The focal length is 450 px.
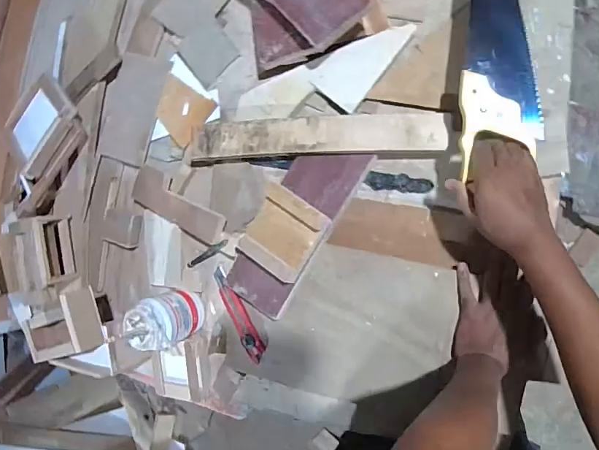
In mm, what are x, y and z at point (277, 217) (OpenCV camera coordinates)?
(-30, -10, 605)

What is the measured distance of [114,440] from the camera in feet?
5.49

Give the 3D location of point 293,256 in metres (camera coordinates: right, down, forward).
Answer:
(-0.008, 0.041, 0.595)

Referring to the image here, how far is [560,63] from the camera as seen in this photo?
0.53 metres

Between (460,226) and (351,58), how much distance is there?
285mm

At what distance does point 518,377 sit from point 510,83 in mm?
408

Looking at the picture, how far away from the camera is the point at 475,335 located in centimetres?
53.9

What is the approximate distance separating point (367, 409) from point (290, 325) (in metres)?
0.18

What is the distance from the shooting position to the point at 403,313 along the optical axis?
1.933 feet

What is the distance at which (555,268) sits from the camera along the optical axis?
39.2 centimetres

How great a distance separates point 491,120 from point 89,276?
2.387 feet

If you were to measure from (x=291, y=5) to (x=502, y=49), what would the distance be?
283 mm

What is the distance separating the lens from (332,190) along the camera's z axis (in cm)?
61.7

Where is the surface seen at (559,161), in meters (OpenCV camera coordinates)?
(0.338, -0.089, 0.517)

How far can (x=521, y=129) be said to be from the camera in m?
0.48

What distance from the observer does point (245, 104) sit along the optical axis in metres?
0.66

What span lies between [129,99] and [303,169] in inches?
14.88

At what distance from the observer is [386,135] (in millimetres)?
588
